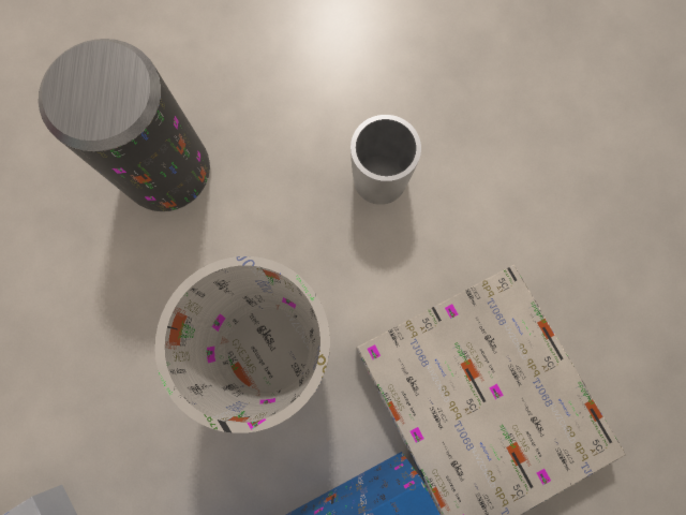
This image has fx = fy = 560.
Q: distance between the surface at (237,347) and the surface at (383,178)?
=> Around 15.2 centimetres.
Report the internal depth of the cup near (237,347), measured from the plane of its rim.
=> Around 9.8 centimetres.
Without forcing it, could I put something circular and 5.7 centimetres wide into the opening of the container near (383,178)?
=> No.
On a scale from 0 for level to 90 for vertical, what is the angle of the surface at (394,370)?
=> Around 0°.
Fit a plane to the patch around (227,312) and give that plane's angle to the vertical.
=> Around 11°.
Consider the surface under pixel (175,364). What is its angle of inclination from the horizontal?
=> Around 88°.
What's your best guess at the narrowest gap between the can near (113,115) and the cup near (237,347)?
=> Around 7.7 centimetres.
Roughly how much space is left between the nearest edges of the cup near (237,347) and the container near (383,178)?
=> Around 8.3 centimetres.
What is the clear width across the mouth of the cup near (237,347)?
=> Around 8.0 centimetres.
